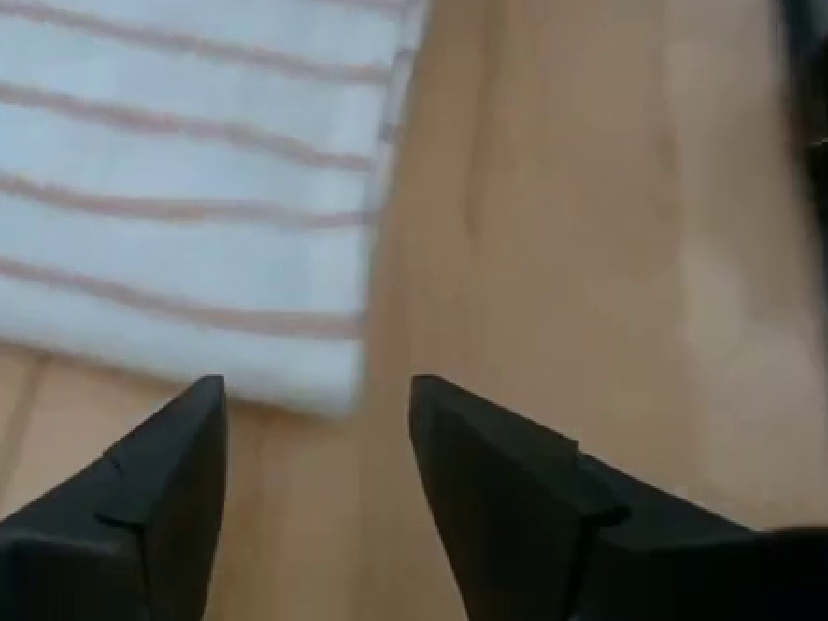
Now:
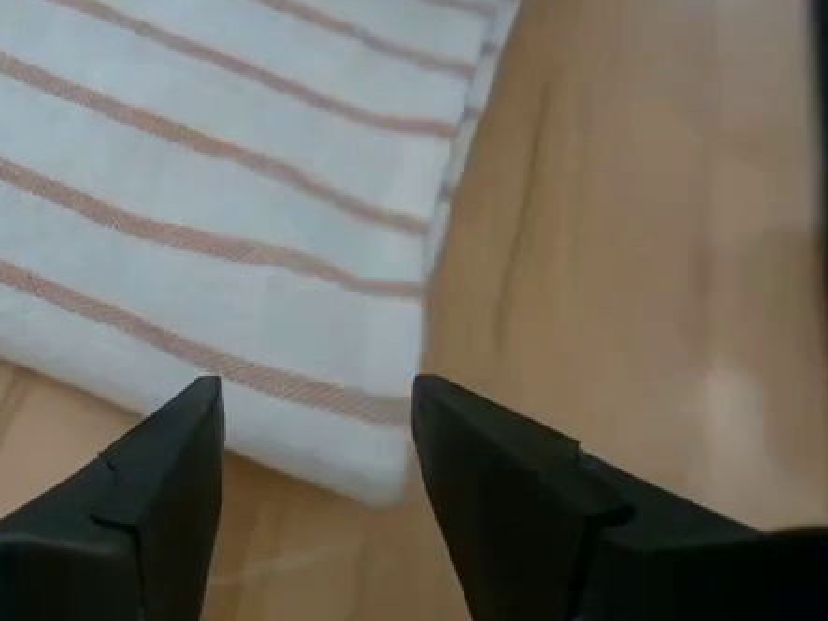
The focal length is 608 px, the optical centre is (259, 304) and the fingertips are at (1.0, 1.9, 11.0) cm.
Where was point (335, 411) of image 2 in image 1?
[292, 337]
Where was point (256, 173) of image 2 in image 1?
[205, 139]
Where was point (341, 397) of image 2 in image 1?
[297, 324]
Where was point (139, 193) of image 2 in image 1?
[96, 176]
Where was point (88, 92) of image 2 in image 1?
[44, 94]
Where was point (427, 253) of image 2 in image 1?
[372, 187]
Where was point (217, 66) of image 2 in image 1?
[159, 47]
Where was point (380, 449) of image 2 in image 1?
[338, 364]
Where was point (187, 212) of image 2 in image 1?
[142, 185]
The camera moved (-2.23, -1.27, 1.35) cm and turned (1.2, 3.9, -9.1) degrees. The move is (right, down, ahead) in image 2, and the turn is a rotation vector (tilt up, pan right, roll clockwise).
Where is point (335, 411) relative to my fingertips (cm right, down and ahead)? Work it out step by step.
Same point in image 1: (292, 337)
Lens distortion: small
Corrected for the turn = (292, 337) rotated by (-1.2, -3.9, 9.1) degrees = (244, 351)
Shift in x = 244 - 335 = -91 px
Pixels from centre = 244 - 259 = -15 px
Depth = (focal length * move right - pixels from centre * move ahead) / shift = (608 * (-2.23) - (-15) * 1.35) / (-91) = (-1355.84 - (-20.25)) / (-91) = -1335.59 / (-91) = 14.7 cm
Right of the camera = (x - centre x) * depth / focal length = (335 - 259) * 14.7 / 608 = 1.8 cm
Down from the camera = (y - centre y) * depth / focal length = (411 - 304) * 14.7 / 608 = 2.6 cm
Offset = (right, down, depth) - fingertips = (1.8, 2.6, 14.7) - (1.0, 1.9, 11.0) = (0.8, 0.7, 3.7) cm
Between the fingers? no
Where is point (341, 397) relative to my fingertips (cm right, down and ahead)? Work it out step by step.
Same point in image 1: (297, 324)
Lens distortion: small
Corrected for the turn = (297, 324) rotated by (-1.2, -3.9, 9.1) degrees = (251, 339)
Shift in x = 251 - 341 = -90 px
Pixels from centre = 251 - 259 = -8 px
Depth = (focal length * move right - pixels from centre * move ahead) / shift = (608 * (-2.23) - (-8) * 1.35) / (-90) = (-1355.84 - (-10.8)) / (-90) = -1345.04 / (-90) = 14.9 cm
Right of the camera = (x - centre x) * depth / focal length = (341 - 259) * 14.9 / 608 = 2.0 cm
Down from the camera = (y - centre y) * depth / focal length = (397 - 304) * 14.9 / 608 = 2.3 cm
Offset = (right, down, depth) - fingertips = (2.0, 2.3, 14.9) - (1.0, 1.9, 11.0) = (1.0, 0.4, 3.9) cm
Between the fingers? no
